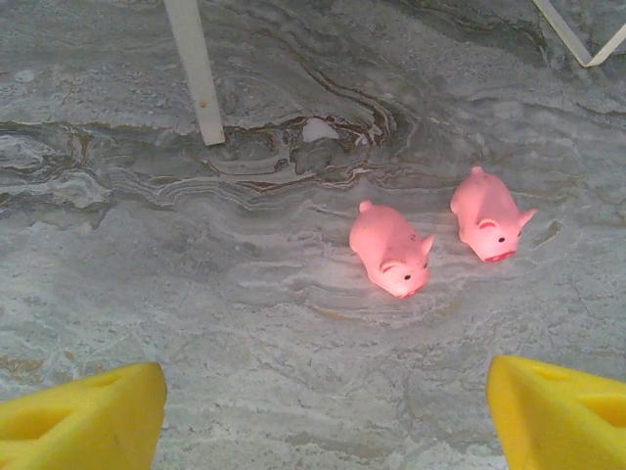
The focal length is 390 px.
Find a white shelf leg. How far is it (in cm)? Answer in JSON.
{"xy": [183, 14], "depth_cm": 14.8}
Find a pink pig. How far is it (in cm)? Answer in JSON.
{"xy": [392, 252], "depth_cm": 17.9}
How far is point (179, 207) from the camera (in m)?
0.205
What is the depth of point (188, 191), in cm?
20.9
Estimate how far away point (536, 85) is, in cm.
27.2
